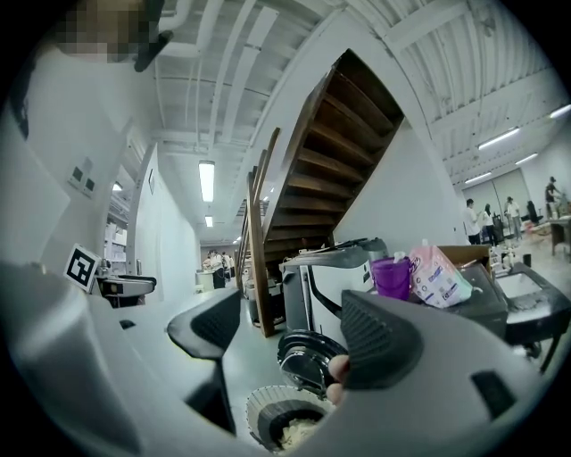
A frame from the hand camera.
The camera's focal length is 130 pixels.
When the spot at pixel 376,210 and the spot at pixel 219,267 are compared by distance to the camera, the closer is the spot at pixel 376,210.
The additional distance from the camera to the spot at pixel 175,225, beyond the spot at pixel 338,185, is 48 cm.
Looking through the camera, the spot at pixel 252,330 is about 171 cm away.
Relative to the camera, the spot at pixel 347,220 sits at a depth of 204 cm.
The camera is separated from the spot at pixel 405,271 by 41 cm.
